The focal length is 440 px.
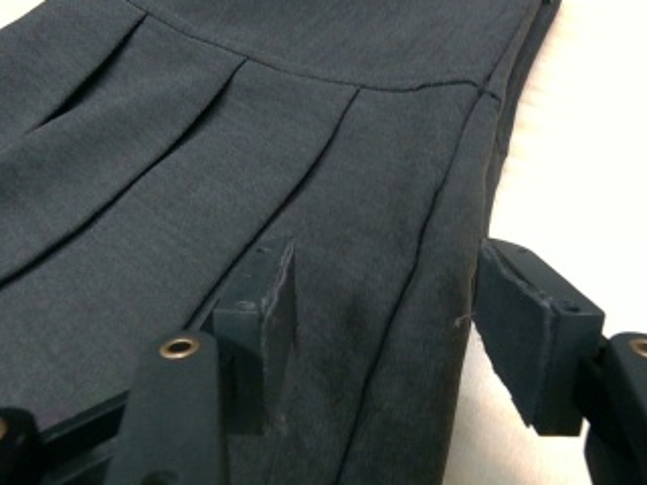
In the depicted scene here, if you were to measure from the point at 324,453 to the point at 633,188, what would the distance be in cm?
13.7

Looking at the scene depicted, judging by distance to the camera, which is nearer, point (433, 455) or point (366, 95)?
point (433, 455)

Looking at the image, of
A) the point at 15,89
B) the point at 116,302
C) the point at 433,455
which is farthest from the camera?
the point at 15,89

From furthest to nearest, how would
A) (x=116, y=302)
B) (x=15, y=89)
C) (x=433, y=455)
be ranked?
(x=15, y=89)
(x=116, y=302)
(x=433, y=455)

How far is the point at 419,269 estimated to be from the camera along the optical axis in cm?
12.8

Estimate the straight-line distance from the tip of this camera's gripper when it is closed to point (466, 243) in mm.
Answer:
34

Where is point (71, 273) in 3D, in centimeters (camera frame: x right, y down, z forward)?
(-8.1, 1.0, 14.5)

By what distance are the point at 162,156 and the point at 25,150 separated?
0.168 feet

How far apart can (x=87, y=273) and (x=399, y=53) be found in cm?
14.7

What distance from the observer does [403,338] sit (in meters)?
0.113

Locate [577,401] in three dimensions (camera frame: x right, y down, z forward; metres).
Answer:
(0.041, 0.025, 0.068)

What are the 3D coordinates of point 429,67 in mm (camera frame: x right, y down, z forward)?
(44, -72, 179)

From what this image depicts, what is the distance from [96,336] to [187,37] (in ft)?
0.459

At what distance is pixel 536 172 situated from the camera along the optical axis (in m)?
0.159

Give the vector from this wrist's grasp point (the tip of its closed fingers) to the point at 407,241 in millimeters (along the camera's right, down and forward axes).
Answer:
(11, -7, 25)

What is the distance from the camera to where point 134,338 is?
124 mm

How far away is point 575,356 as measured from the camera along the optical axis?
6.7 cm

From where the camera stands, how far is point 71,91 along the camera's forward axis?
0.610ft

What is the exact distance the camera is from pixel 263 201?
0.154 meters

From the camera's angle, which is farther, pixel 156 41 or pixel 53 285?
pixel 156 41

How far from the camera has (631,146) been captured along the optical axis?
6.22 inches

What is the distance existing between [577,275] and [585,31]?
0.128m

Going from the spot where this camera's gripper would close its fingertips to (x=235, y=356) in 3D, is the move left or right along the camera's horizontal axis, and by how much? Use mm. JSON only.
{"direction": "left", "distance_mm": 29}

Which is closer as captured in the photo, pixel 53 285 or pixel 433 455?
pixel 433 455

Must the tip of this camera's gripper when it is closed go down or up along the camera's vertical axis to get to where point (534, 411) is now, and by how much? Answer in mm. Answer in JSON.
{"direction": "down", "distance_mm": 21}

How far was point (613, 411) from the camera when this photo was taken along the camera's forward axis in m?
0.060

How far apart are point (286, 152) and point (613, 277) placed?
4.71 inches
